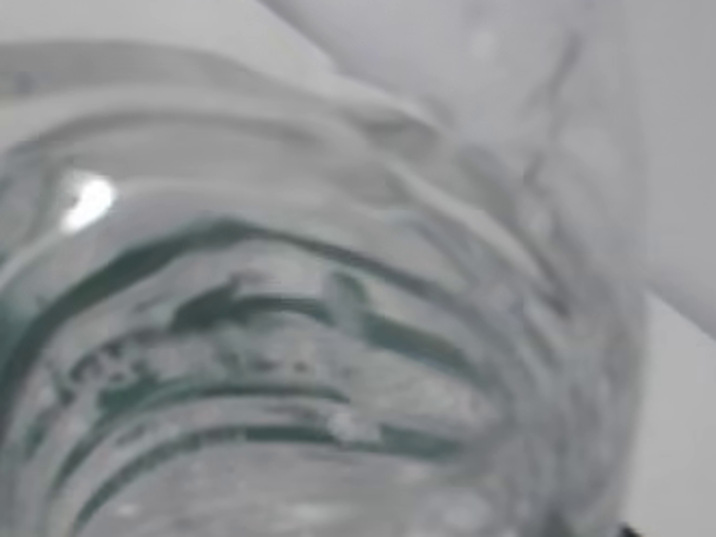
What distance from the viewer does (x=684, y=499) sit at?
1.106 ft

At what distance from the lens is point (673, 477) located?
345 mm

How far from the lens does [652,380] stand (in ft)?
1.261

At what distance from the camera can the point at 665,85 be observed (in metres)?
0.412

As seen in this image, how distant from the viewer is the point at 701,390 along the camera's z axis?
15.35 inches

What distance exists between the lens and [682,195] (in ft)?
1.370

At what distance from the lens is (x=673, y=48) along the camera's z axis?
40.3 centimetres
